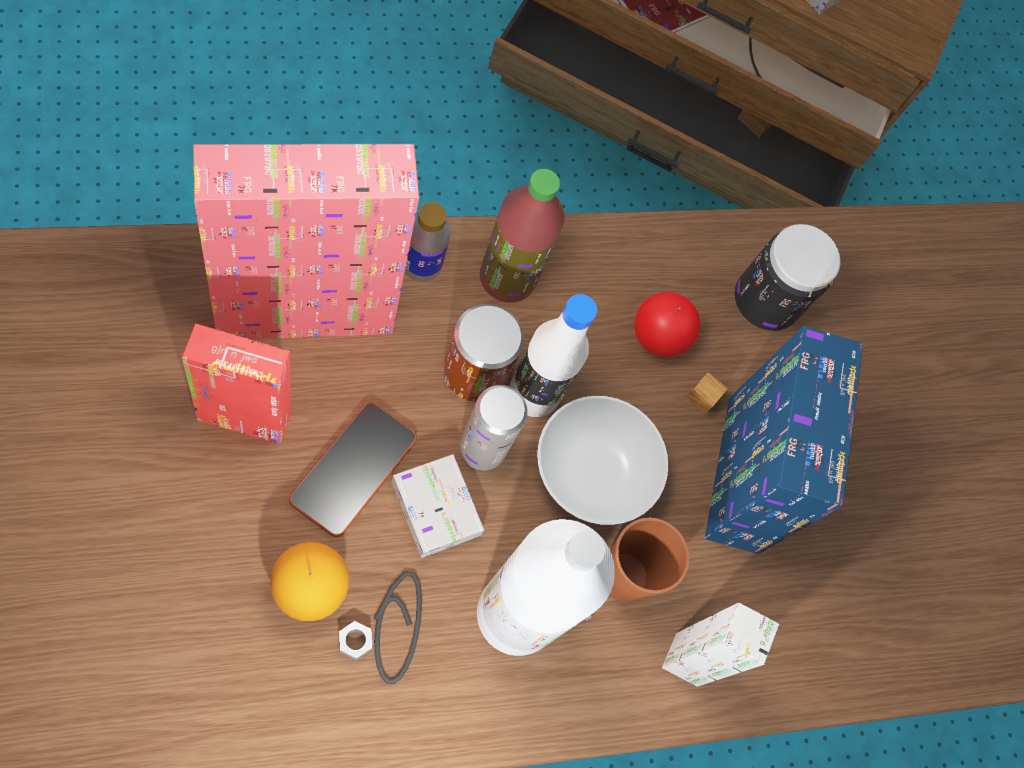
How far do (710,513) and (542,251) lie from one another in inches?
13.72

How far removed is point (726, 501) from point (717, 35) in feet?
4.485

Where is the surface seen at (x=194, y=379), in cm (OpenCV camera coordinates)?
(-30.7, -0.4, 109.8)

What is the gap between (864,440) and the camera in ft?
4.428

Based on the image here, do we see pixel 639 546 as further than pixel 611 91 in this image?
No

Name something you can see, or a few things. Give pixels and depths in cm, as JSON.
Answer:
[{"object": "box", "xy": [721, 645], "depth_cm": 104.6}]

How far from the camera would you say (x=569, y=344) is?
44.34 inches

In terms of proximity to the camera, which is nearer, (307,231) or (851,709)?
(307,231)

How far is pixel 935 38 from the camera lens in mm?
2126

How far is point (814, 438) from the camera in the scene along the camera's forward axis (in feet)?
3.597

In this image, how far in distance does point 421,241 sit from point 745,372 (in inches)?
16.46

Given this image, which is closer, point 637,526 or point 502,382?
point 637,526

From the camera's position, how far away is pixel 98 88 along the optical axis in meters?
2.372

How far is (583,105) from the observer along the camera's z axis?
89.01 inches

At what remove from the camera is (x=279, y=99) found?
243.8 centimetres

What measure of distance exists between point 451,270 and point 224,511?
1.248 ft

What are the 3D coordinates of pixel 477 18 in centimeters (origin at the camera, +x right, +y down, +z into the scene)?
(-7.9, -83.7, 260.5)

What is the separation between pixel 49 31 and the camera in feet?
7.871
